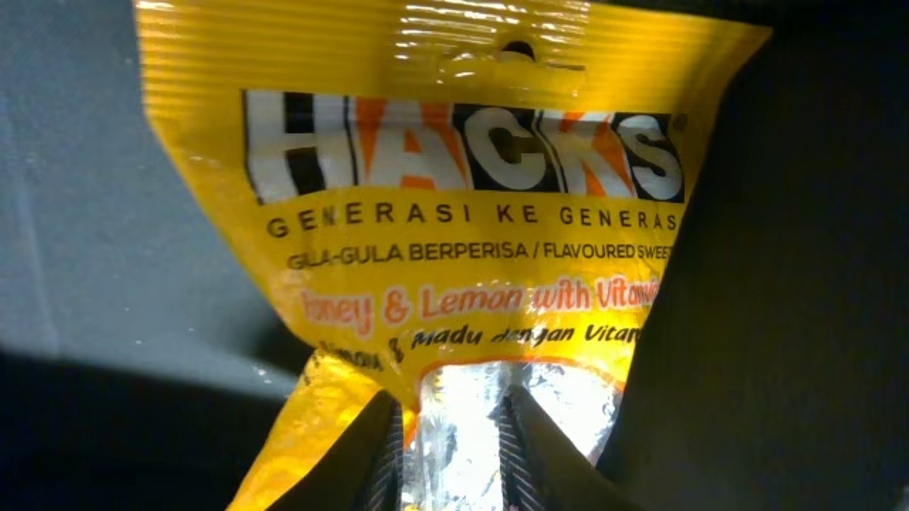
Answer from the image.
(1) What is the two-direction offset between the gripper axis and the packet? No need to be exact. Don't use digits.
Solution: left zero centimetres and up five centimetres
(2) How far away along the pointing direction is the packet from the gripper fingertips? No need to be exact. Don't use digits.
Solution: one centimetre
